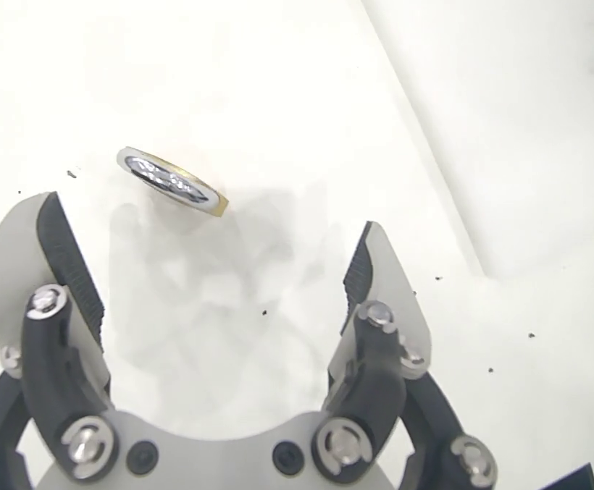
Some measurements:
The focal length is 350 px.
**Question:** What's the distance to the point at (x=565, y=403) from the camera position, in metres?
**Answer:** Depth: 0.219 metres.

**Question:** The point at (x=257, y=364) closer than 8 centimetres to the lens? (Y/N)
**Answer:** N

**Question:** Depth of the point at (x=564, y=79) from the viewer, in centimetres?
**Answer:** The camera is 18.8 centimetres from the point at (x=564, y=79).

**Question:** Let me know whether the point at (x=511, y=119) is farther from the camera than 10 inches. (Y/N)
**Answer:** N

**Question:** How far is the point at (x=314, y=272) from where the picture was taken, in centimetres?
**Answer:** Somewhere near 17.8 centimetres.

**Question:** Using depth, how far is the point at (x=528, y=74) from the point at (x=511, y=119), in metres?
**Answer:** That's roughly 0.024 metres.

